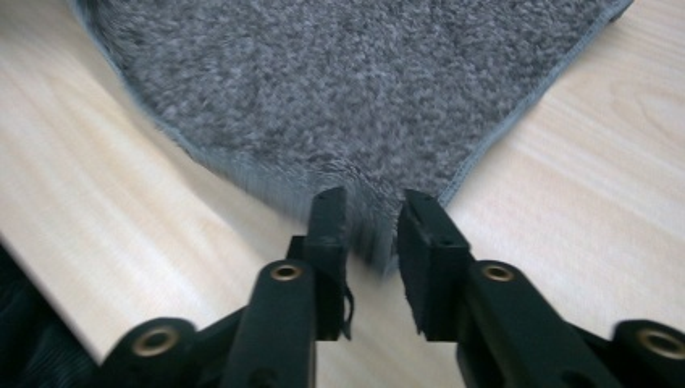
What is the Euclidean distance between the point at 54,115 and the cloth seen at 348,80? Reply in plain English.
approx 6.5 inches

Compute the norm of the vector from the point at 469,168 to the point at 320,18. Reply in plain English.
Around 5.2 inches, point to point.

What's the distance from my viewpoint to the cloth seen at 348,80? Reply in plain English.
Approximately 7.7 inches.

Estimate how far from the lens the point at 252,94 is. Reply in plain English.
Roughly 7.6 inches.

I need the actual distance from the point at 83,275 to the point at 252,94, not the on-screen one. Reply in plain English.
Somewhere around 4.7 inches.

